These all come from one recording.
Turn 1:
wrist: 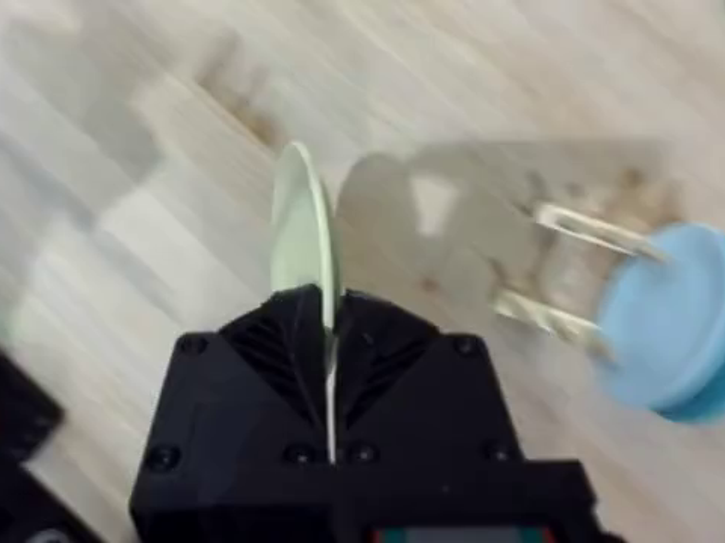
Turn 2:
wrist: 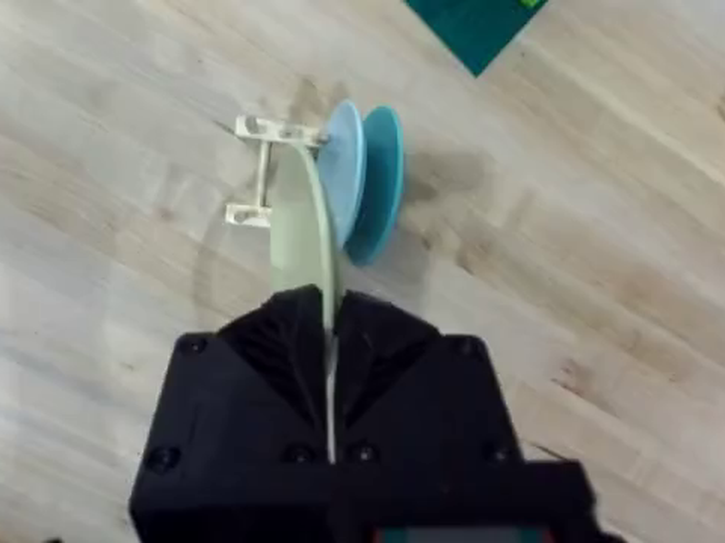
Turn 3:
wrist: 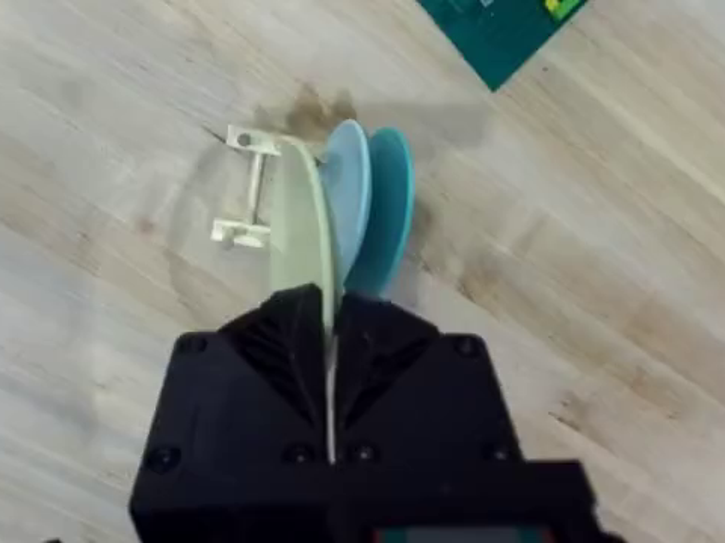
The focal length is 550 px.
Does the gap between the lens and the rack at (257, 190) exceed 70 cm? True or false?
false
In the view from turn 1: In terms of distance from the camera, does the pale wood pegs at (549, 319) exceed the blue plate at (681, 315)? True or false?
true
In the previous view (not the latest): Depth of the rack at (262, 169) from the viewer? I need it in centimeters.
About 43.6 cm.
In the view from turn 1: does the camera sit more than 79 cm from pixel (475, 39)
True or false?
false
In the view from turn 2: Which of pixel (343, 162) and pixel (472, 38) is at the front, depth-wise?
Pixel (343, 162) is closest.
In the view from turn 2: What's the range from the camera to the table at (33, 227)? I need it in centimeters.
I'd say 41.9 cm.
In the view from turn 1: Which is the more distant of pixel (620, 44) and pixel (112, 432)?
Farther: pixel (112, 432)
